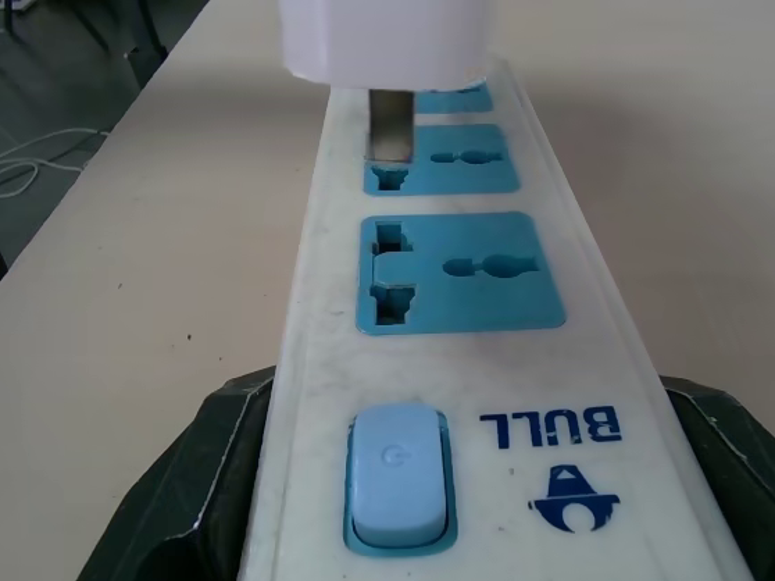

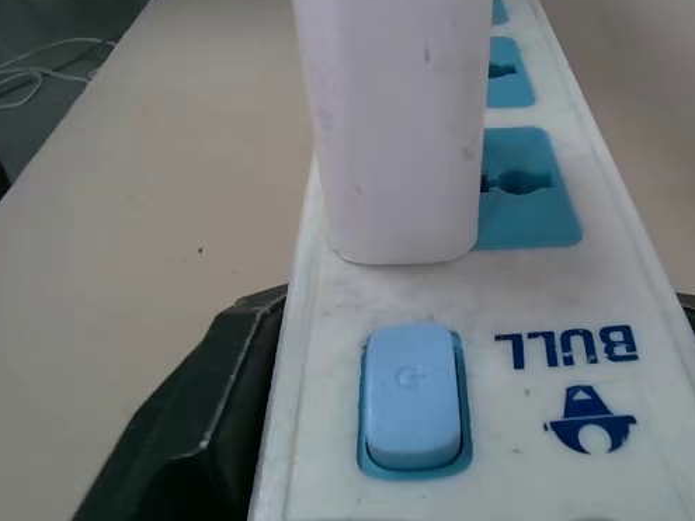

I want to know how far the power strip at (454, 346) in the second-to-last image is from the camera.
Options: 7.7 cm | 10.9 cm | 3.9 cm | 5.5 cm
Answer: 7.7 cm
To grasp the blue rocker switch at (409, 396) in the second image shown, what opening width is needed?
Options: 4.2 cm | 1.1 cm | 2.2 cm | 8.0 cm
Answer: 1.1 cm
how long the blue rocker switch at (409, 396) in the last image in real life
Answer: 1.8 cm
